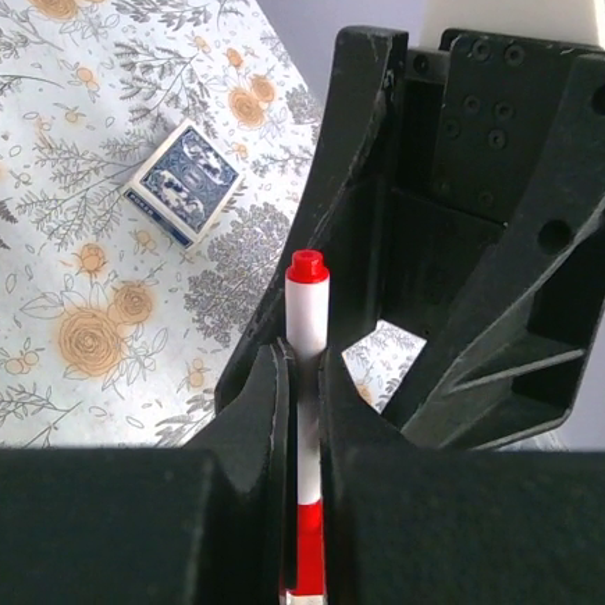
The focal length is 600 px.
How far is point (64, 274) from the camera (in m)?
0.374
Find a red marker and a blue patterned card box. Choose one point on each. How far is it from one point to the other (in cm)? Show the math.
Red marker: at (306, 278), depth ≈ 13.4 cm
Blue patterned card box: at (184, 184), depth ≈ 44.4 cm
Offset across the image ≈ 11.8 cm
Depth offset = 44.4 − 13.4 = 31.0 cm
Total distance = √(offset across the image² + depth offset²) = √(11.8² + 31.0²) = 33.2 cm
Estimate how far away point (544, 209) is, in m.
0.143
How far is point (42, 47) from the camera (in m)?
0.422
